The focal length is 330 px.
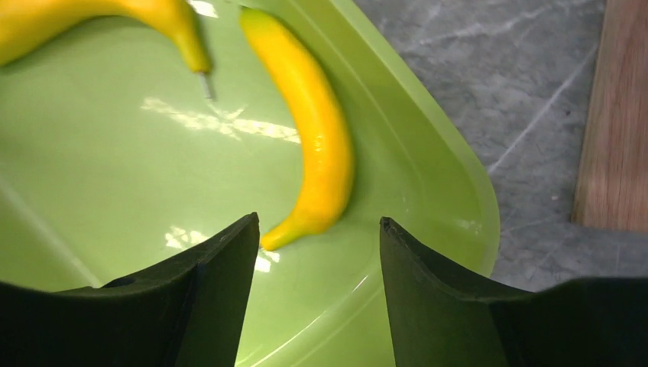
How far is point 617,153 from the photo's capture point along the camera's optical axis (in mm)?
225

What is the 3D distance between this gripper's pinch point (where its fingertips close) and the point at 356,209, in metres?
0.09

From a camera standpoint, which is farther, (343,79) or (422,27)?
(422,27)

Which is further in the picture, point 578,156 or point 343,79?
point 578,156

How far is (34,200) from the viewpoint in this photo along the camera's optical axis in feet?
0.82

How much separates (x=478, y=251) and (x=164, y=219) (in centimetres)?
21.5

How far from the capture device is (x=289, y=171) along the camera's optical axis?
241 millimetres

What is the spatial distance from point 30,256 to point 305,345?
0.21 metres

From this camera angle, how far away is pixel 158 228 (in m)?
0.25

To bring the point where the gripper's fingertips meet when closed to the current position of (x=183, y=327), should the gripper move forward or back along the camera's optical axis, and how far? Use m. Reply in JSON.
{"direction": "back", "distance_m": 0.075}

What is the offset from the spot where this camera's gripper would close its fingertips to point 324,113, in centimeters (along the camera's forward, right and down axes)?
(5.5, 0.2, -6.1)

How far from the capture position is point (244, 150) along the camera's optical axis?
0.24 metres

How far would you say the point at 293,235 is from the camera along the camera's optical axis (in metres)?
0.23

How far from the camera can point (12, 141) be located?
24.7 centimetres

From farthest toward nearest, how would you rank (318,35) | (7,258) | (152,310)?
1. (7,258)
2. (318,35)
3. (152,310)

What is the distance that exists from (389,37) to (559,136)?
0.14m

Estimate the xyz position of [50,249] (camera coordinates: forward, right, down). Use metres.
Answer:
(0.245, -0.210, 0.051)

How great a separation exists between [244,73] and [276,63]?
4.1 cm

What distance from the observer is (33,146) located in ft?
0.81

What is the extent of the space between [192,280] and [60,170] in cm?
24.1

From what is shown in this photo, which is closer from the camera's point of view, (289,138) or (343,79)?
(343,79)

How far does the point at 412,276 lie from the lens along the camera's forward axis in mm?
86

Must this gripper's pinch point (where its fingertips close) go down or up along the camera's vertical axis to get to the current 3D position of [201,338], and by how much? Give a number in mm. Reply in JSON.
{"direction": "down", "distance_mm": 21}

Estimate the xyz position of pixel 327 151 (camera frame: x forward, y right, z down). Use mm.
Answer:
(206, -2, -19)

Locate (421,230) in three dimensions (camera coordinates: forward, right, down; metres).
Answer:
(0.225, 0.062, 0.033)

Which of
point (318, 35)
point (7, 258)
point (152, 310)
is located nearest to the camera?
point (152, 310)

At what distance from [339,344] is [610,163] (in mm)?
224
